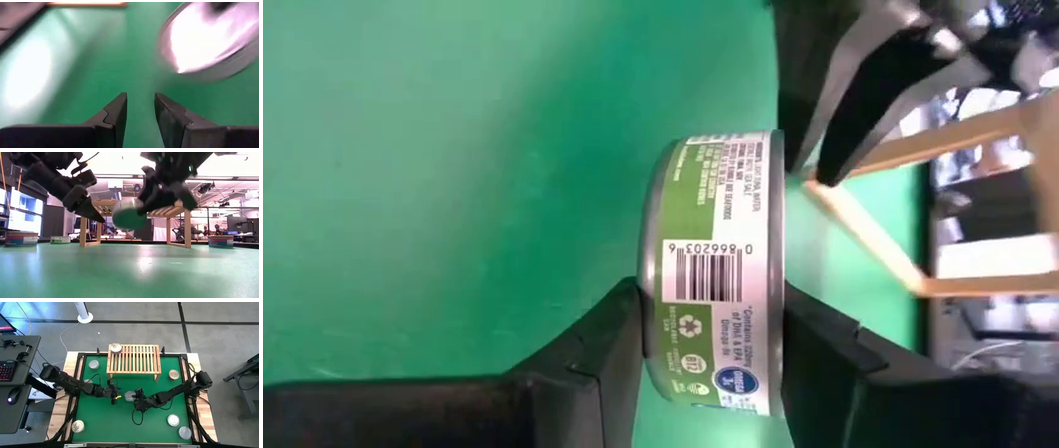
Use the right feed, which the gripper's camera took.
What's the as-the-crow-flies distance from the surface at x=556, y=173 to the labelled side wall at pixel x=717, y=269?

130 mm.

I'm checking: the labelled side wall at pixel x=717, y=269 further than 50 mm from the camera?

Yes.

Find the distance between the green label at pixel x=690, y=205 and the camera.

94 mm.

Do you think the surface at x=1009, y=419 or the surface at x=760, y=119 is closer to the camera?

The surface at x=1009, y=419.

what depth is the surface at x=317, y=85 at

140 mm.

